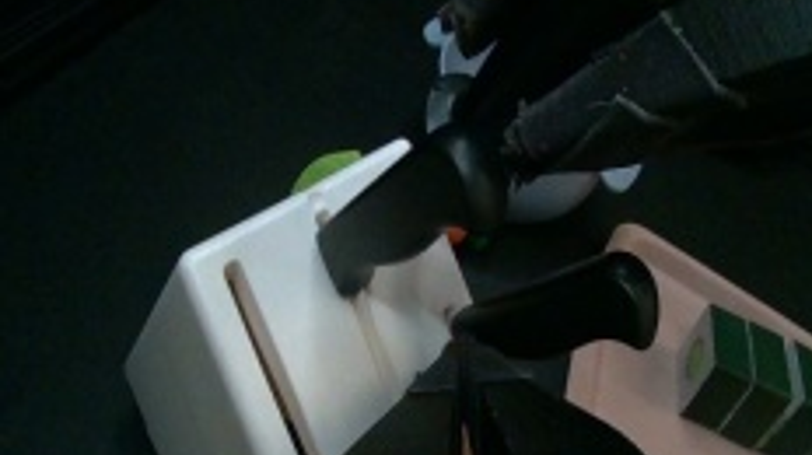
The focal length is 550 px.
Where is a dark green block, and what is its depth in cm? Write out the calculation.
Location: (715, 369)
Edge pixels: (685, 354), (747, 385)
Span in the image = √((747 - 685)² + (385 - 354)²) = 69 px
True span ≈ 3.8 cm
Distance = focal length × true span / span in the image = 550 × 3.8 / 69 = 30.3 cm
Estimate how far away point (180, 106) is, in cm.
34.9
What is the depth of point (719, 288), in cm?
37.2
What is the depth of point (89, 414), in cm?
23.7
